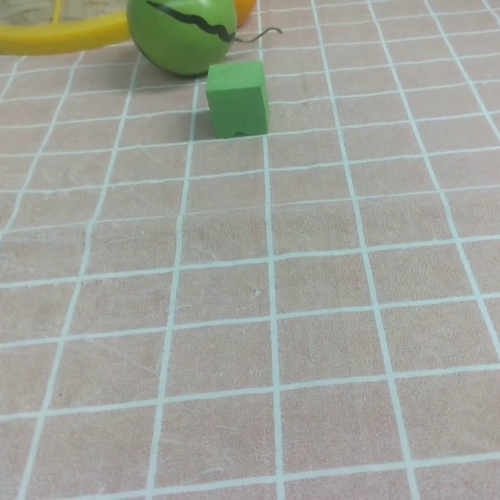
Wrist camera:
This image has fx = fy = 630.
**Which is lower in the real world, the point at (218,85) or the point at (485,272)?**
point at (485,272)

